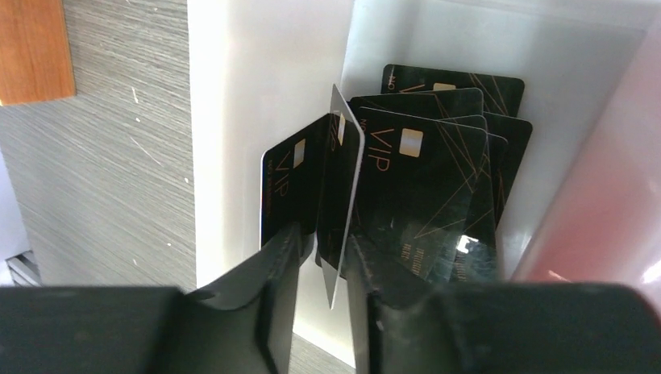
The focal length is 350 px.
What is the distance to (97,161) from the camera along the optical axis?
0.289 m

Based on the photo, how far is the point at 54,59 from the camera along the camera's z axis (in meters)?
0.246

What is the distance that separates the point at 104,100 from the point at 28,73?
0.047m

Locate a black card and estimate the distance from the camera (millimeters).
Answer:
(334, 177), 139 millimeters

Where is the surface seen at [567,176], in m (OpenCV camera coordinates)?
(0.088, -0.004, 0.130)

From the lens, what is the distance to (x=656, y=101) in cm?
11.1

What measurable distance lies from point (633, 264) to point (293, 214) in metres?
0.130

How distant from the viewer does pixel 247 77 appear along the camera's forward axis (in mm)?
101

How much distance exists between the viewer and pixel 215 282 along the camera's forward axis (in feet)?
0.277

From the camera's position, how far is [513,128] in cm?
12.8

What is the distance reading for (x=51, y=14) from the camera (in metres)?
0.233

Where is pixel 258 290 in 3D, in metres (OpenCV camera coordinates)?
(-0.016, 0.023, 0.077)

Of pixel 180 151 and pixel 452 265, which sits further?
pixel 180 151

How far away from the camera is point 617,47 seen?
111mm

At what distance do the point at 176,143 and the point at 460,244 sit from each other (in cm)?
18.8

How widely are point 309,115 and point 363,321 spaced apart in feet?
0.273

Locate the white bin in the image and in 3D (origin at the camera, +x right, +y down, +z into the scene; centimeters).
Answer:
[256,63], at (-2.2, -3.6, 10.2)

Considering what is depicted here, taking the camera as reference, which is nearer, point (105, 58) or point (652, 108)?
point (652, 108)

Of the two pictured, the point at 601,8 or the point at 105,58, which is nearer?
the point at 601,8
